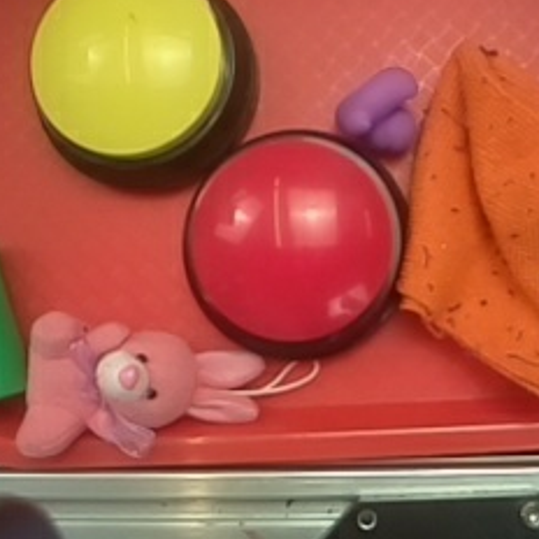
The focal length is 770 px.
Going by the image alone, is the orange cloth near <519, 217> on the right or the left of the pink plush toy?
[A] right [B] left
A
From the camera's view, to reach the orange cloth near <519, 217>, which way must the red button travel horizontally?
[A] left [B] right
B
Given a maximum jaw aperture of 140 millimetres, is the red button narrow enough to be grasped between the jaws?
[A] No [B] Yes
B
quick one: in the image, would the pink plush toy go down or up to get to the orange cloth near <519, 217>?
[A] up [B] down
A
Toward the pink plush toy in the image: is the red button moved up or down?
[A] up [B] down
B
